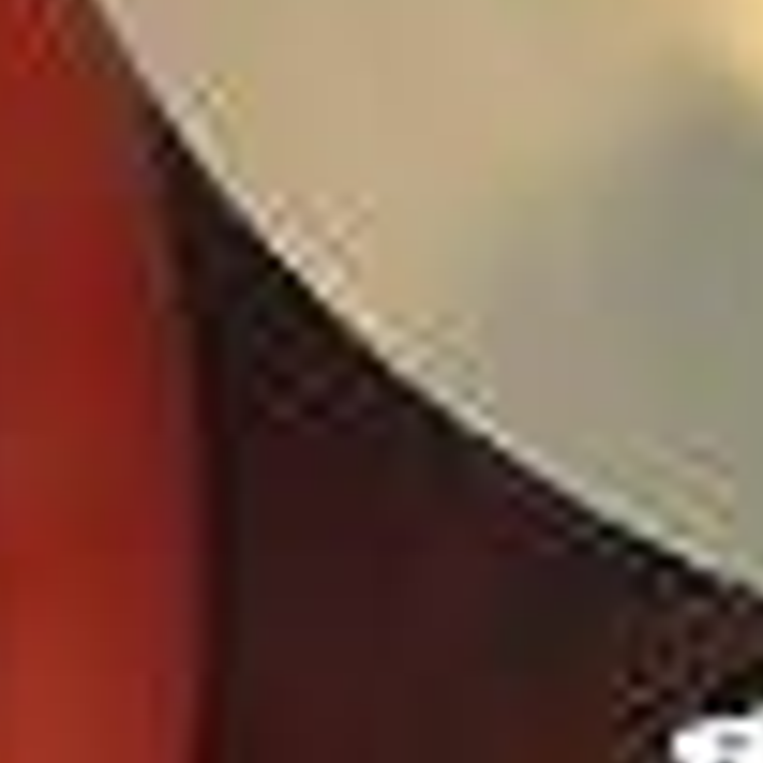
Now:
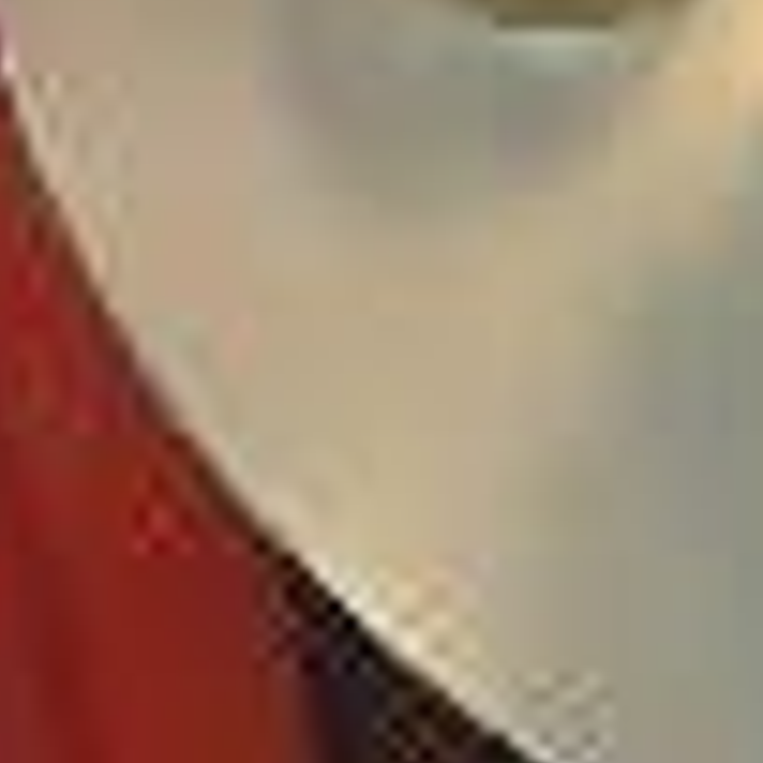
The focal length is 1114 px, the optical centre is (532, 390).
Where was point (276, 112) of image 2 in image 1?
out of view
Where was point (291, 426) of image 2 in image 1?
[223, 49]
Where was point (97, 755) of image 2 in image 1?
out of view
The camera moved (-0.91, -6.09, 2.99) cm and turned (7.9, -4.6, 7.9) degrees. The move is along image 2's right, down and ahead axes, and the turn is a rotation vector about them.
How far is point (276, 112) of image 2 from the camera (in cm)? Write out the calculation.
Match in image 1: out of view, so can't triangulate
Depth ≈ 33.2 cm
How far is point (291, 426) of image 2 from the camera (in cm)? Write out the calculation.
Match in image 1: (223, 49)
Lens distortion: too large to triangulate
Depth ≈ 33.9 cm
